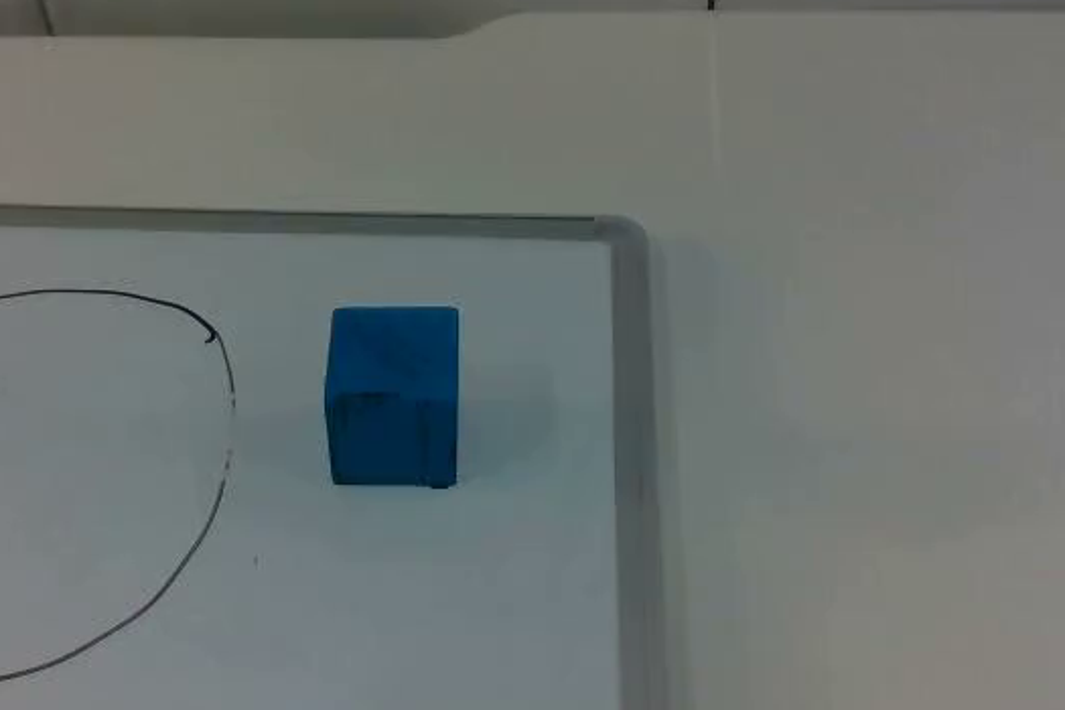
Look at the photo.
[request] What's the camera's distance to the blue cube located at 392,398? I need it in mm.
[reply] 447
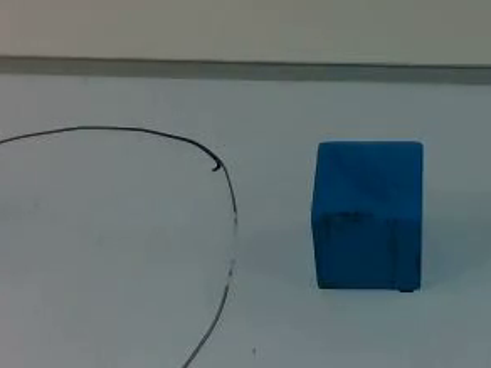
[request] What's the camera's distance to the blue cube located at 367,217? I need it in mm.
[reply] 447
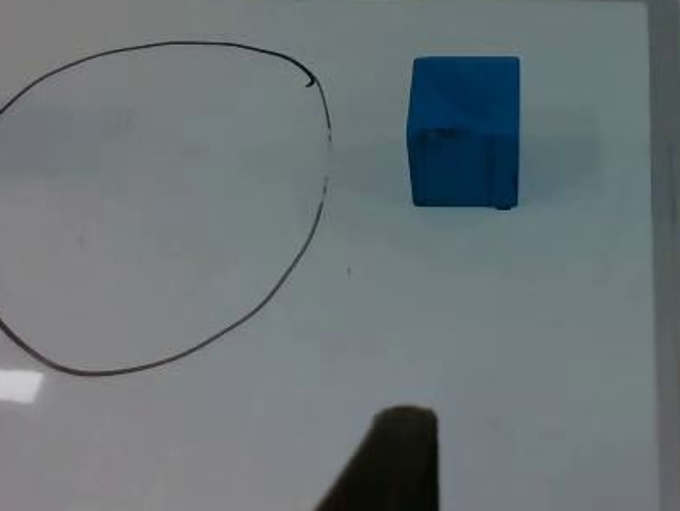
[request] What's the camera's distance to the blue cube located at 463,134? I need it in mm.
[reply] 447
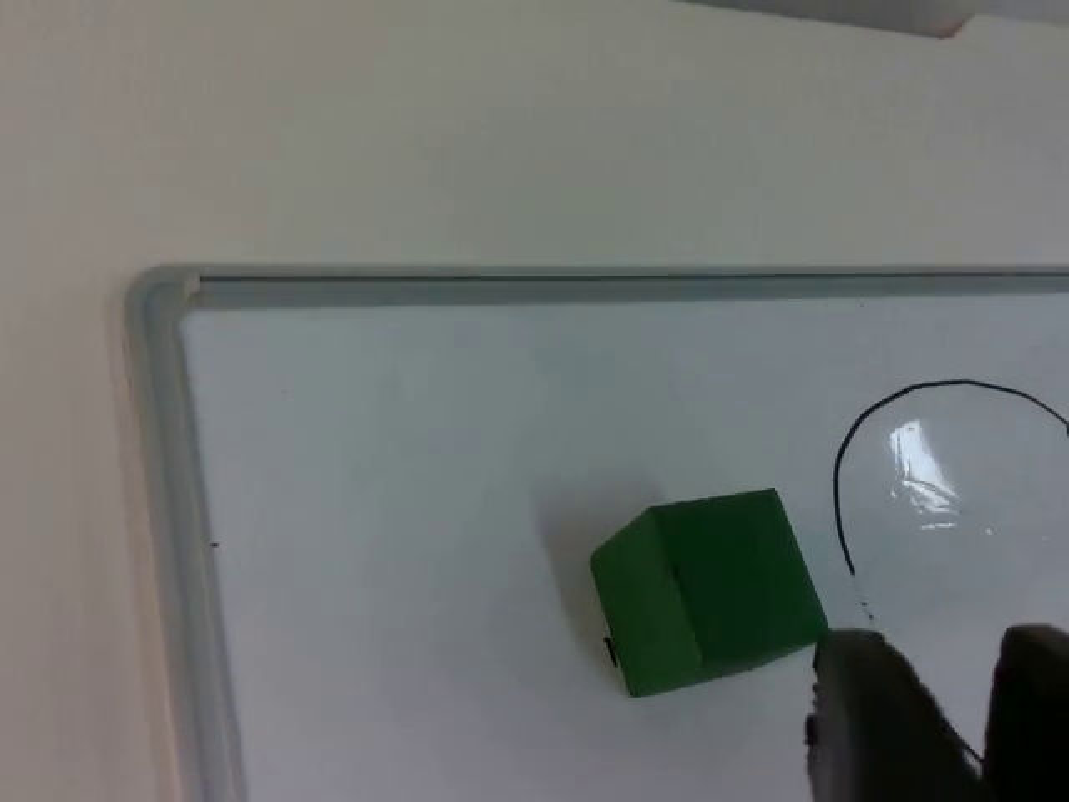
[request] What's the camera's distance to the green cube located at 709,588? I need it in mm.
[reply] 299
